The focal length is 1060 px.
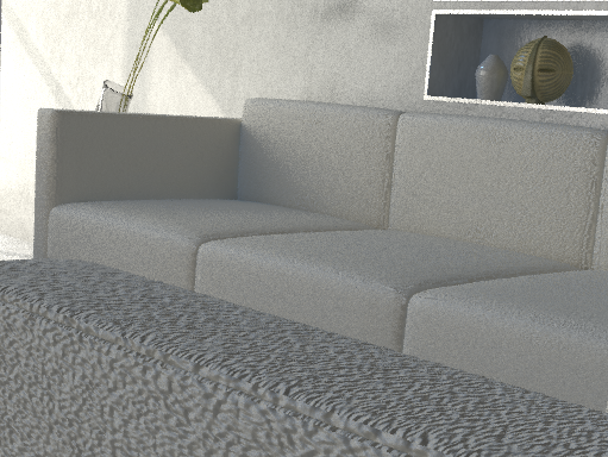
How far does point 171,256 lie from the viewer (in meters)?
2.25

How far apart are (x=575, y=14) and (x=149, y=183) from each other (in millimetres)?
1146

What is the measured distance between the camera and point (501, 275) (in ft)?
6.64

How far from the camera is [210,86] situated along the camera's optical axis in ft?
11.3

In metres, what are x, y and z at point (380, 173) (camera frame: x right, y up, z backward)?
(0.19, 0.14, -2.63)

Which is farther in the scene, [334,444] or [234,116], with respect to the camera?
[234,116]

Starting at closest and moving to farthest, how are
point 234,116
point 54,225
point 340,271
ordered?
point 340,271
point 54,225
point 234,116

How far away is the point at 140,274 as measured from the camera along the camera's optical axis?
233 cm

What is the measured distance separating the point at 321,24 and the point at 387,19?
0.25 m

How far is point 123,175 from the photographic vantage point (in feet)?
8.96

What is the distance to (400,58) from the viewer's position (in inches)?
113

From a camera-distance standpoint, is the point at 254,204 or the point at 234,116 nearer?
the point at 254,204

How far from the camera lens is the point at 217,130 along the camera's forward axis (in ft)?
9.63

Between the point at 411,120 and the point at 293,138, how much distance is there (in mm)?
396

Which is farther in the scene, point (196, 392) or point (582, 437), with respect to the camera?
point (196, 392)

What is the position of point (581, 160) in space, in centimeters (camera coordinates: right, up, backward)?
(58, 14, -223)

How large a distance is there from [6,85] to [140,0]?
3.09ft

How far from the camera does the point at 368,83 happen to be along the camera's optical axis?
296 cm

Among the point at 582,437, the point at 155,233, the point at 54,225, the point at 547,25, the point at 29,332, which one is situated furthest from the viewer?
the point at 547,25

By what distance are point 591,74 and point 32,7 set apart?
2.34 metres

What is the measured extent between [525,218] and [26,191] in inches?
98.5

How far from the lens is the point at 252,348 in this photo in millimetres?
371

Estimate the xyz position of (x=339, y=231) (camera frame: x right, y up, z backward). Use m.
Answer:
(0.08, -0.01, -2.43)
